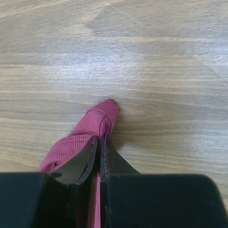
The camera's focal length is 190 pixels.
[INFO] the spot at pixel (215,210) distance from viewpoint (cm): 3.0
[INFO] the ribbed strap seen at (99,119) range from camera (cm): 14.9
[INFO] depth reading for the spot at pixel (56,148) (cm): 16.6
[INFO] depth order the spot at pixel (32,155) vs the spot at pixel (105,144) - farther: spot at pixel (32,155)
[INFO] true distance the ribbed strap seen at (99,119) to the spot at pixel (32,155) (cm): 10.6
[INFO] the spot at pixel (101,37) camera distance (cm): 15.3
